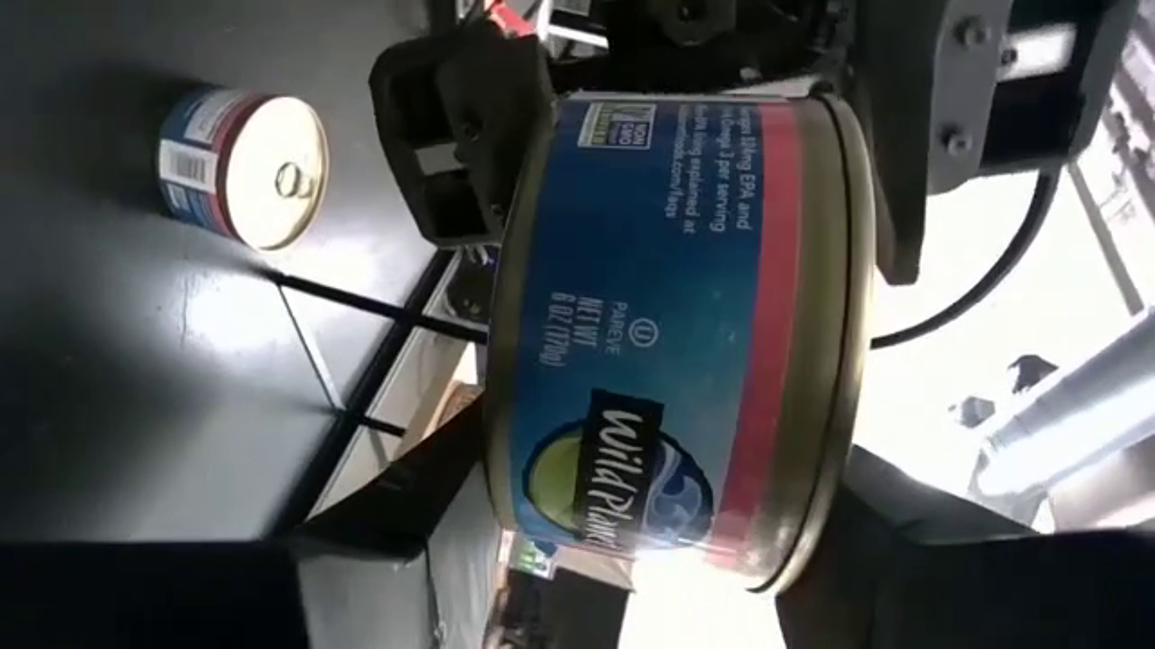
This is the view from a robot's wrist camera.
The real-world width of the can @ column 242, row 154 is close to 3.5 inches.
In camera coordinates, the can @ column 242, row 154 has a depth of 11.4 inches.
